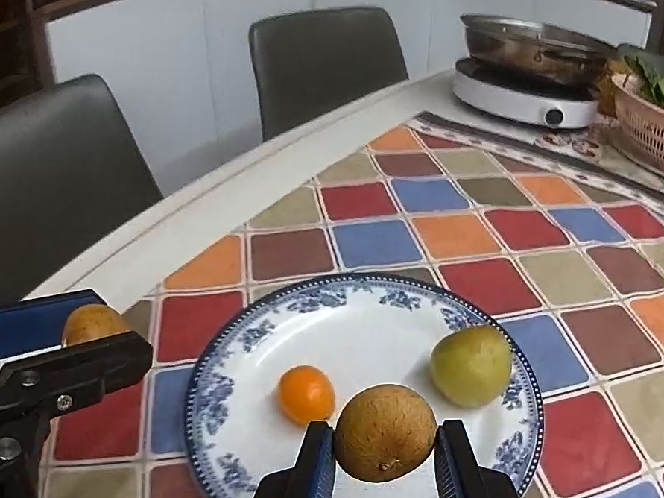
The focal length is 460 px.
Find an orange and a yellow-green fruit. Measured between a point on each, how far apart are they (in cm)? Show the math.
Orange: at (305, 391), depth ≈ 25.2 cm
Yellow-green fruit: at (471, 361), depth ≈ 25.3 cm
Difference across the image ≈ 9.4 cm
Depth difference = 25.3 − 25.2 = 0.1 cm
Total distance = √(difference across the image² + depth difference²) = √(9.4² + 0.1²) = 9.4 cm
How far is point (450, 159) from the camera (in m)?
0.538
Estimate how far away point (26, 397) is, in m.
0.086
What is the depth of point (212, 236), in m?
0.402
